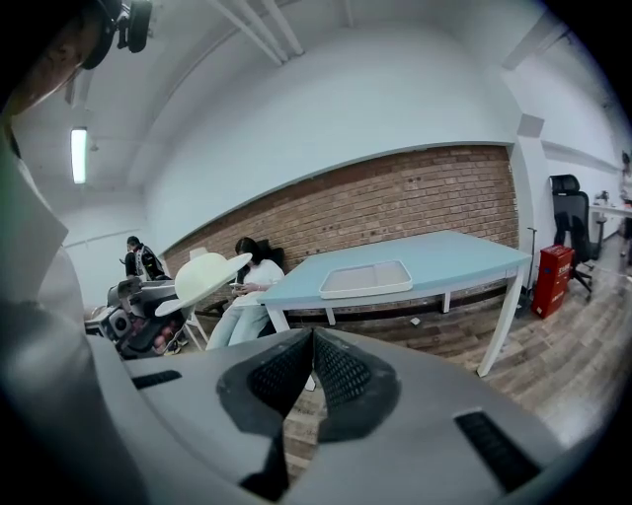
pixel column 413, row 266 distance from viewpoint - 55.9 centimetres
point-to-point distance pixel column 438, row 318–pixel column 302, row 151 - 185.8 centimetres
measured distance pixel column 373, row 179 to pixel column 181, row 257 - 320.6 centimetres
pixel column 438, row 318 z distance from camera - 104.8 centimetres
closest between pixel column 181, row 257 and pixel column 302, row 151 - pixel column 302, row 151
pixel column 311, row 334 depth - 9.9 centimetres
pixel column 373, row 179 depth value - 108.9 centimetres
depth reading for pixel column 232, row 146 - 122.0 centimetres
